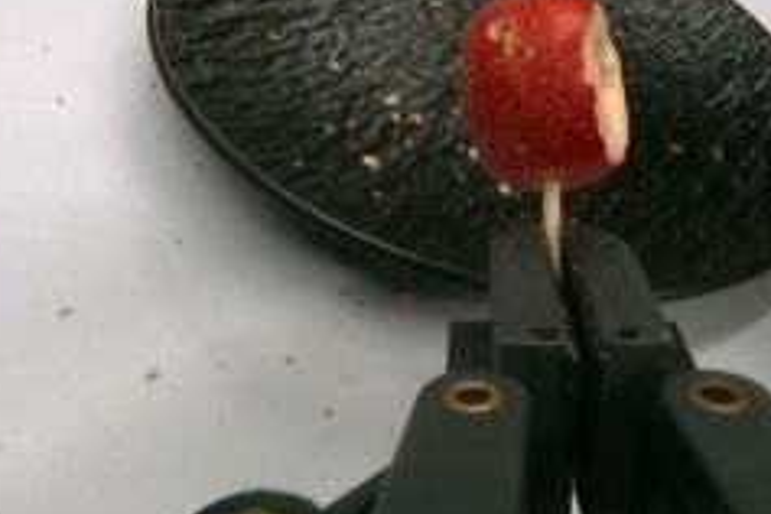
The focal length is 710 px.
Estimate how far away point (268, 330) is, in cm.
15.5
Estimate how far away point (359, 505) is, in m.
0.068
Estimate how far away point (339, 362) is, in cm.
15.4
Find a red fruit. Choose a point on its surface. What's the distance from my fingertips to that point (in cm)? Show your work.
Where the fingertips would meet: at (542, 291), depth ≈ 11.4 cm
Red fruit: at (541, 60), depth ≈ 9.0 cm
Ahead = object depth − fingertip depth = 9.0 − 11.4 = -2.4 cm
Right of the fingertips ≈ -0.2 cm
Down from the fingertips ≈ -3.1 cm
Total distance = √(ahead² + right² + down²) = √((-2.4)² + (-0.2)² + (-3.1)²) = 3.9 cm
